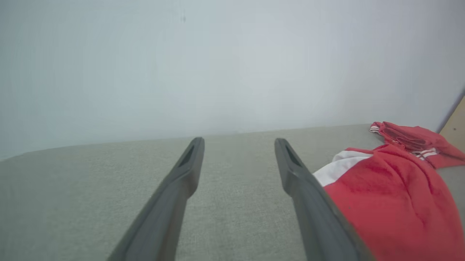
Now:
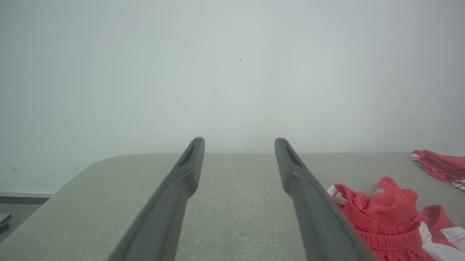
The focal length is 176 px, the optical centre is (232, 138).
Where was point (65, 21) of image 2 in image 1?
out of view
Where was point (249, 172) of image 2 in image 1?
hidden
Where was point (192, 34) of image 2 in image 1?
out of view
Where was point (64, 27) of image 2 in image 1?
out of view
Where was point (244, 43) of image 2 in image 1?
out of view
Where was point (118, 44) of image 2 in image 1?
out of view
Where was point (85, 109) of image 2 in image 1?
out of view
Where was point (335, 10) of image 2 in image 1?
out of view
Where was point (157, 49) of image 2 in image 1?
out of view
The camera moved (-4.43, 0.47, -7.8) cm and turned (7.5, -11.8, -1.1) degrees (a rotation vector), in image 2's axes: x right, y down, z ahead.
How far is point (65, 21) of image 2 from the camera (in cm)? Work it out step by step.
Same point in image 1: out of view, so can't triangulate
Depth ≈ 48.1 cm
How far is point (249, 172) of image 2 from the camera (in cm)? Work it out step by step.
Same point in image 1: hidden, so can't triangulate
Depth ≈ 39.1 cm
